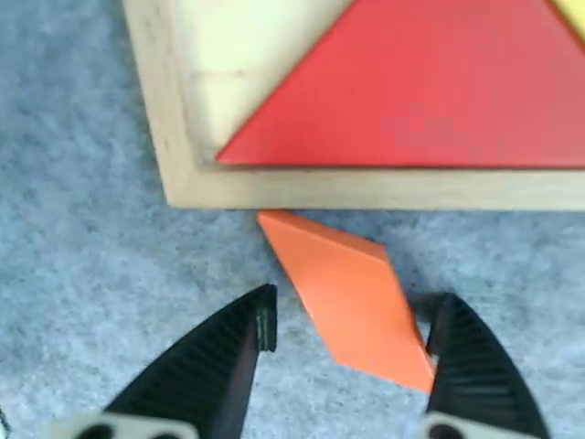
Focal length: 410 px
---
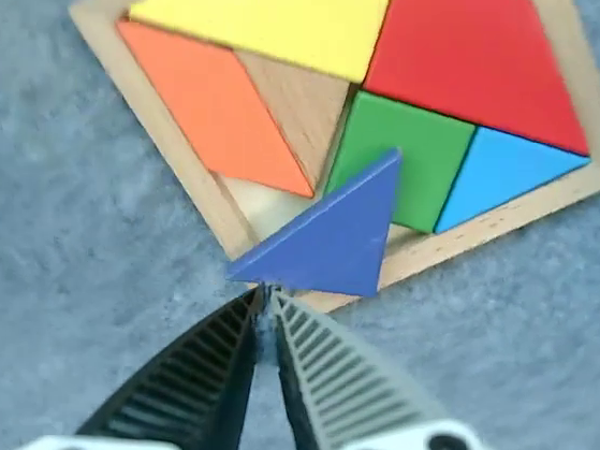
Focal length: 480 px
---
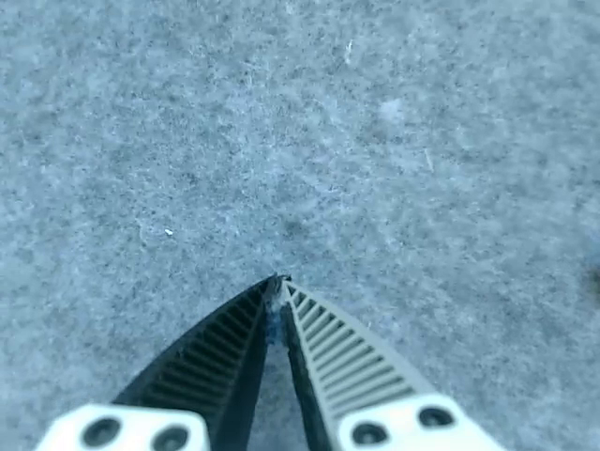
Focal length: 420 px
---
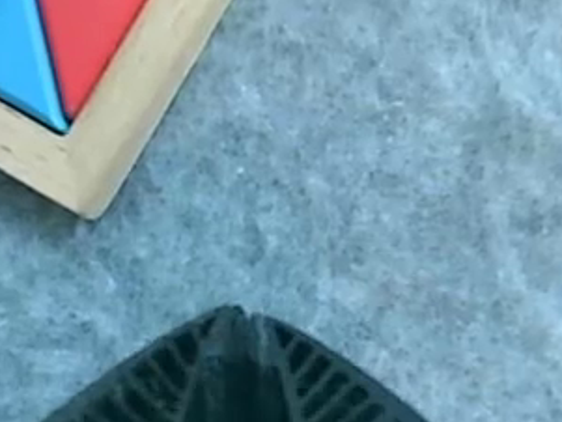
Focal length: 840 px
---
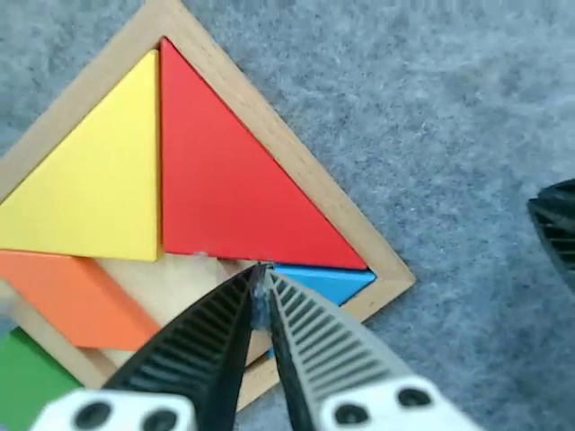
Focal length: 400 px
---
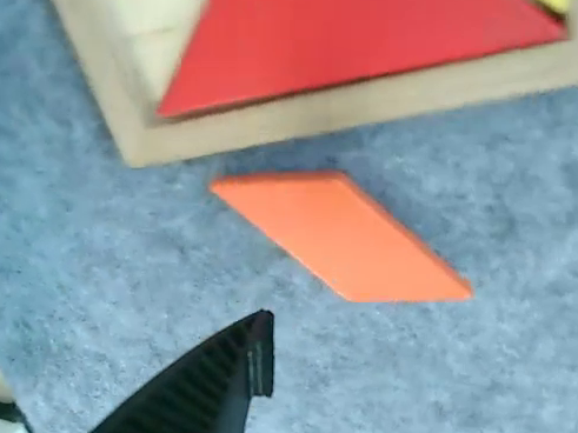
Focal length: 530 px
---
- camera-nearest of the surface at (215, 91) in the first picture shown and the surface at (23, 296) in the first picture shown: the surface at (215, 91) in the first picture shown
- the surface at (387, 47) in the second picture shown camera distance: 13.3 cm
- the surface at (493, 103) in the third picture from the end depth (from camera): 13.7 cm
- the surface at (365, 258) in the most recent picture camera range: 14.7 cm
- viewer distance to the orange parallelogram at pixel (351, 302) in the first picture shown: 11.2 cm
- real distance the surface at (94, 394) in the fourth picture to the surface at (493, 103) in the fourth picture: 7.8 cm
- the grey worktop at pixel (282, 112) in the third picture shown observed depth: 13.4 cm
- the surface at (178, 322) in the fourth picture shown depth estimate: 13.8 cm
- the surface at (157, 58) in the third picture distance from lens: 14.2 cm
